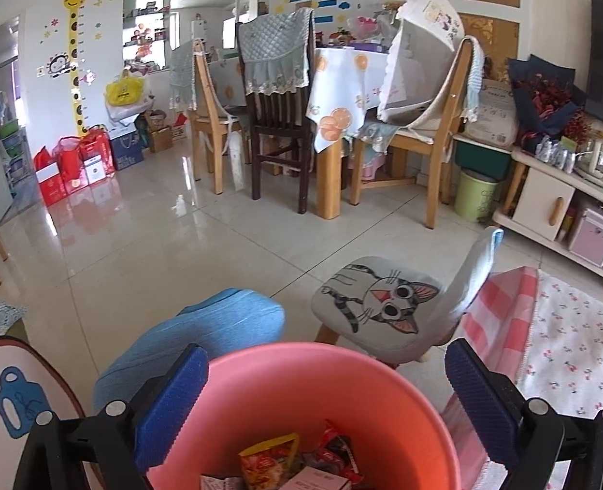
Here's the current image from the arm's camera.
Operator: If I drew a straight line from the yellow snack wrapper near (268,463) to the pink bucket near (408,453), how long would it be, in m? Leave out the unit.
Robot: 0.136
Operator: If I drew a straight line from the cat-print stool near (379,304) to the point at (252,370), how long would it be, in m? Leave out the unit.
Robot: 0.407
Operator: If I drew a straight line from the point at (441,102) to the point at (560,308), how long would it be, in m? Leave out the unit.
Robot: 1.005
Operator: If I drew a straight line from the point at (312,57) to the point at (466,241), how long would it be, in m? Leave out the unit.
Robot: 1.045
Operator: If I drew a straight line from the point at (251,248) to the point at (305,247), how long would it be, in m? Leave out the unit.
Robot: 0.225
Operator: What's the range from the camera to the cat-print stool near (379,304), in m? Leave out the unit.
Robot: 0.573
